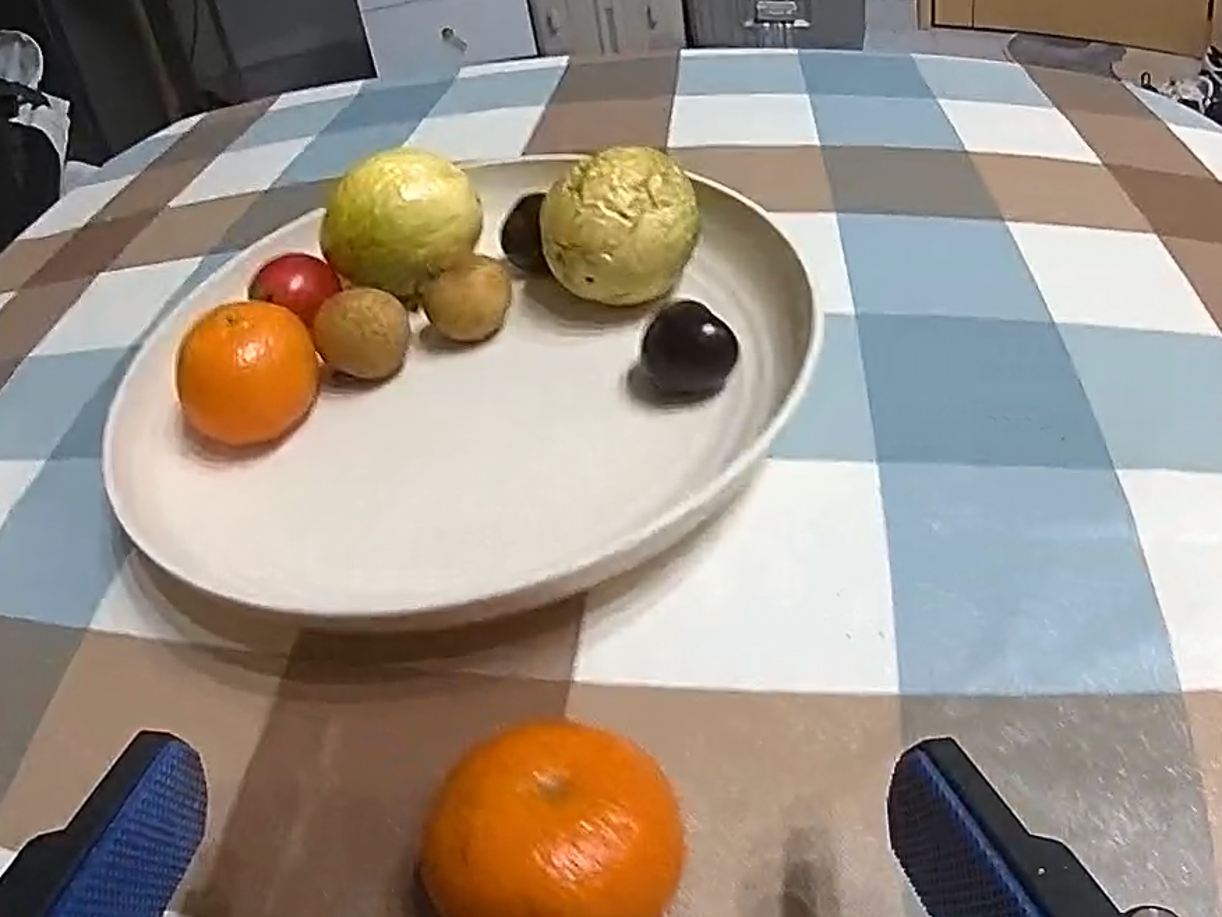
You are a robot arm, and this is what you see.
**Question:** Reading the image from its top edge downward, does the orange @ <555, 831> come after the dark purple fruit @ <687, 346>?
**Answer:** yes

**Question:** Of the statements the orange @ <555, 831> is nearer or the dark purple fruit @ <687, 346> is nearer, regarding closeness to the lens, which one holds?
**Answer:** the orange is nearer

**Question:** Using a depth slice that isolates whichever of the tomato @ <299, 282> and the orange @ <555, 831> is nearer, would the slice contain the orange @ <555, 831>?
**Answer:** yes

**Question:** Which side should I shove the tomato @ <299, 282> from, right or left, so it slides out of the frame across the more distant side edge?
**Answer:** left

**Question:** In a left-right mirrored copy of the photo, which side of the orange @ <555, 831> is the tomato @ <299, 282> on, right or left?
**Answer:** right

